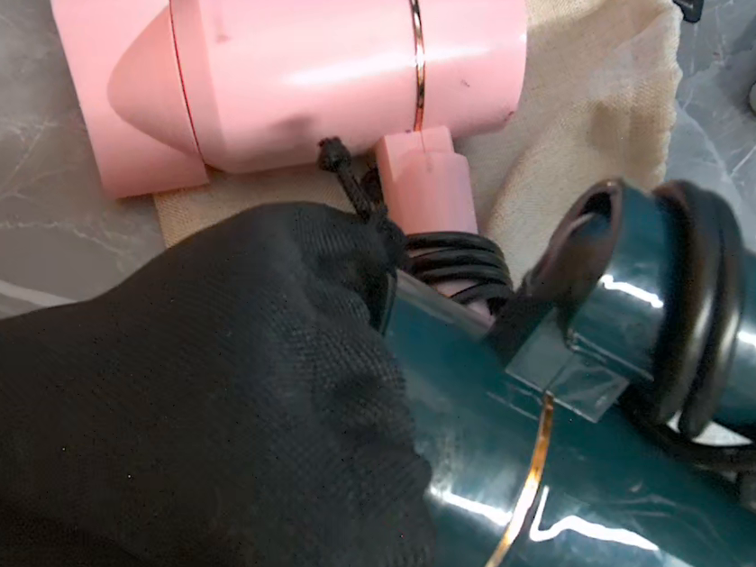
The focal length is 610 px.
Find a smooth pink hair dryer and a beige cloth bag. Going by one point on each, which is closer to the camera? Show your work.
Smooth pink hair dryer: pixel (371, 46), depth ≈ 20.0 cm
Beige cloth bag: pixel (593, 121), depth ≈ 23.8 cm
Comparison: 20.0 < 23.8
Closer: smooth pink hair dryer
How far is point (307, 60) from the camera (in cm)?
19.9
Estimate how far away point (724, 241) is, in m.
0.11
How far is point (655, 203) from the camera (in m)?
0.12
